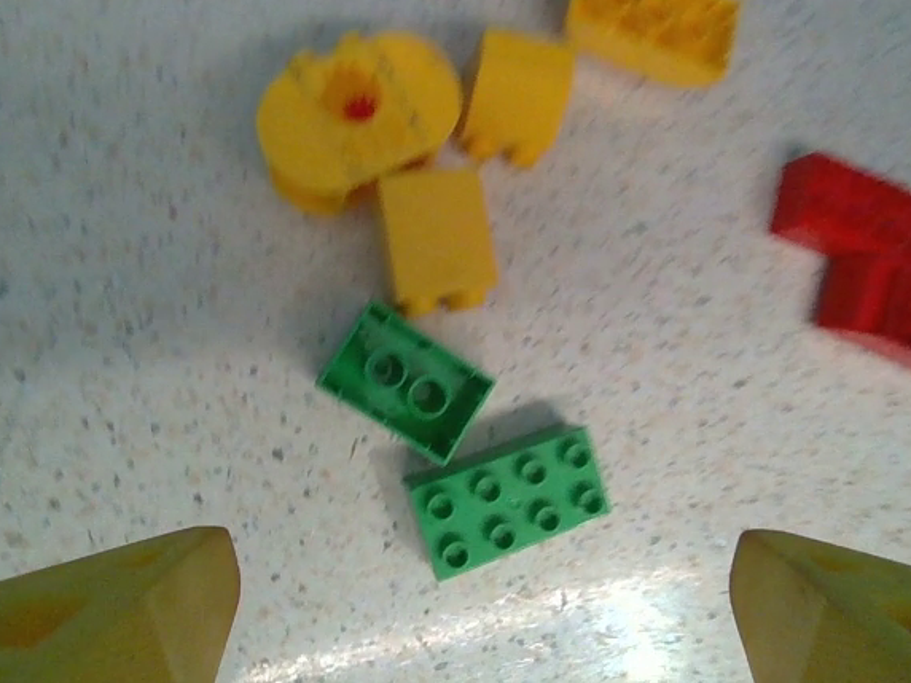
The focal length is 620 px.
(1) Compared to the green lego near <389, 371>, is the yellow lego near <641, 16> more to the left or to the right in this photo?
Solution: Right
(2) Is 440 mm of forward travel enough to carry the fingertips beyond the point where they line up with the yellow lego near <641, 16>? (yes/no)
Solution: Yes
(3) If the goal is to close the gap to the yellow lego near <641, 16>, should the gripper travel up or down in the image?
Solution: Up
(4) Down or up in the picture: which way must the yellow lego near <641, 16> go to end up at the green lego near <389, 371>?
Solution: Down
